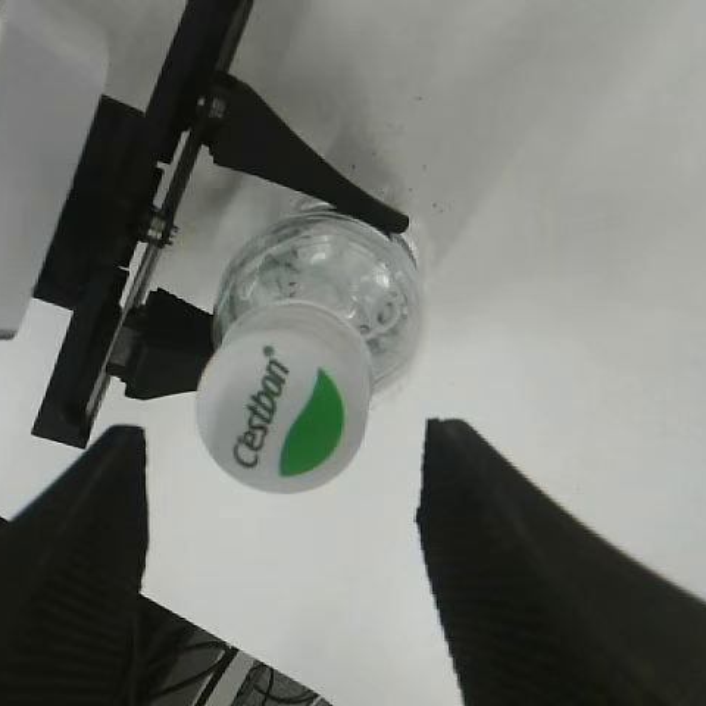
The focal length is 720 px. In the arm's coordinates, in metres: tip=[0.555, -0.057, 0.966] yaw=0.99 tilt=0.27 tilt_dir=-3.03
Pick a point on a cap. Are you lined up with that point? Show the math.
Cap: pixel (286, 416)
Spot straight below the gripper: (294, 456)
Offset right in the picture ≈ -0.001 m
Offset up in the picture ≈ 0.007 m
Picture right, in the arm's axes = (cos(yaw), sin(yaw)) = (cos(0.99), sin(0.99)) = (0.549, 0.836)
Picture up, in the arm's axes = (-sin(yaw), cos(yaw)) = (-0.836, 0.549)
Move = offset right · picture right + offset up · picture up = -0.001 · (0.549, 0.836) + 0.007 · (-0.836, 0.549) = (-0.006, 0.003) m
New position = tip + move = (0.555, -0.057) + (-0.006, 0.003) = (0.549, -0.054) m
Length of the move = √((-0.006)² + 0.003²) = 0.007 m
Lined up (within 0.02 m)? 0.007 < 0.02, so yes
